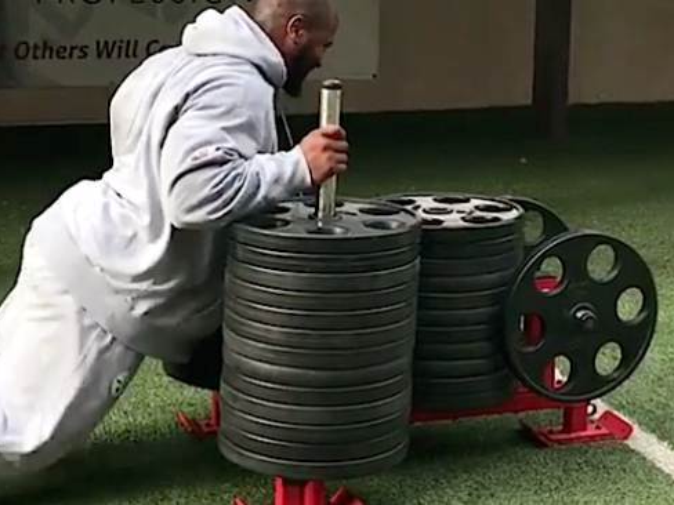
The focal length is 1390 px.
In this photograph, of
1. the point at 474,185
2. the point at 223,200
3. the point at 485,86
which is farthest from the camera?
the point at 485,86

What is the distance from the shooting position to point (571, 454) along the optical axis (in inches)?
103

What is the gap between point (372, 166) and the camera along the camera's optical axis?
5348 mm

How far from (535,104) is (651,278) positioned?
11.8ft

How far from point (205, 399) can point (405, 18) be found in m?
3.98

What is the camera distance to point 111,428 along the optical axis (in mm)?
2715

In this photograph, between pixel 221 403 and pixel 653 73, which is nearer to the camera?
pixel 221 403

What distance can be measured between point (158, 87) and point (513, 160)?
11.3ft

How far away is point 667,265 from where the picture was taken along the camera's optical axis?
154 inches

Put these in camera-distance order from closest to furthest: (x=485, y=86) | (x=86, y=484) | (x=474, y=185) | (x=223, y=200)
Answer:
(x=223, y=200)
(x=86, y=484)
(x=474, y=185)
(x=485, y=86)

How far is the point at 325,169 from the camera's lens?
213 cm

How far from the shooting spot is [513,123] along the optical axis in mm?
6389

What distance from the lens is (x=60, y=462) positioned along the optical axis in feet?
8.33

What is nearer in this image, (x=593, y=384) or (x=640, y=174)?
(x=593, y=384)

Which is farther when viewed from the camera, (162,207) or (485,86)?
(485,86)

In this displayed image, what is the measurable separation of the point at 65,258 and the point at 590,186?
3.06 metres

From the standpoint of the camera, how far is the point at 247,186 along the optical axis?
2.08m

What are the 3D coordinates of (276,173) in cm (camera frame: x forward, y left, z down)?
(211, 9, -12)

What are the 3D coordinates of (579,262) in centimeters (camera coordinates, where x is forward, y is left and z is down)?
(249, -44, 2)

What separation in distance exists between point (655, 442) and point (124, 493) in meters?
1.02

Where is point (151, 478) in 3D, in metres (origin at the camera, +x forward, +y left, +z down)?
(2.49, 0.33, 0.41)

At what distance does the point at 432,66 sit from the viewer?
21.7 ft

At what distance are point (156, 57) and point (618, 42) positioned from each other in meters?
4.95
